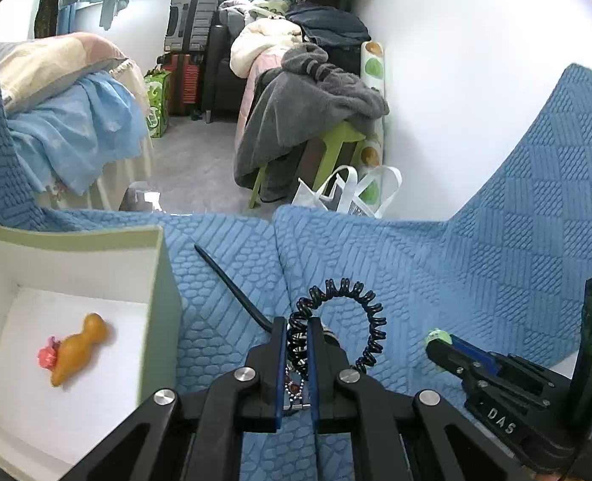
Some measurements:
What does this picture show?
Black gripper fingers reach over a quilted cloth with a coiled cord on it, next to a box holding a brown gourd-shaped object, with clothes and luggage in the room behind.
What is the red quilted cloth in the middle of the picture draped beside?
The quilted cloth is blue, not red, and it lies beside a box on the left.
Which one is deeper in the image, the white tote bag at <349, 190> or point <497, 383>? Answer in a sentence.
The white tote bag at <349, 190> is the more distant one.
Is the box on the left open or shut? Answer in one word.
Open
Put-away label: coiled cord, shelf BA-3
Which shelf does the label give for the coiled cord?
The label gives shelf BA-3 for the coiled cord.
